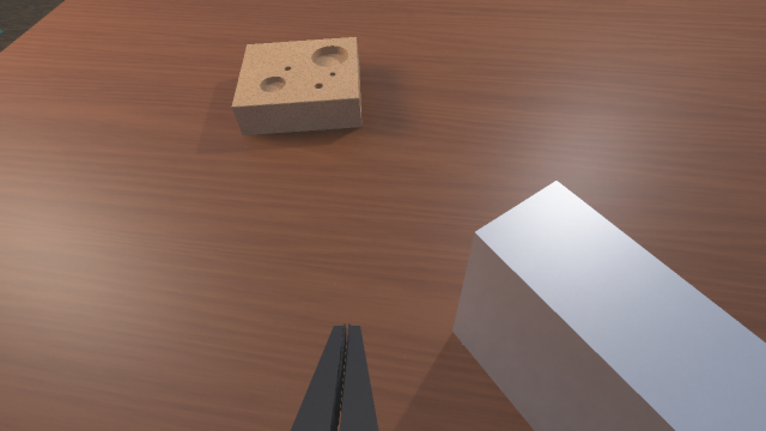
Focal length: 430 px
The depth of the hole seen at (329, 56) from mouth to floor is 0.9 centimeters.
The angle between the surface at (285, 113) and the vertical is 0 deg.
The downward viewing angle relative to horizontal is 52 deg.
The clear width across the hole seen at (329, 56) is 3.5 centimeters.
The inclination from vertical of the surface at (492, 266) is 0 deg.
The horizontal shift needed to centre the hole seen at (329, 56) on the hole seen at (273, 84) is 6.4 centimeters.
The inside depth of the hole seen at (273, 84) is 0.6 centimeters.
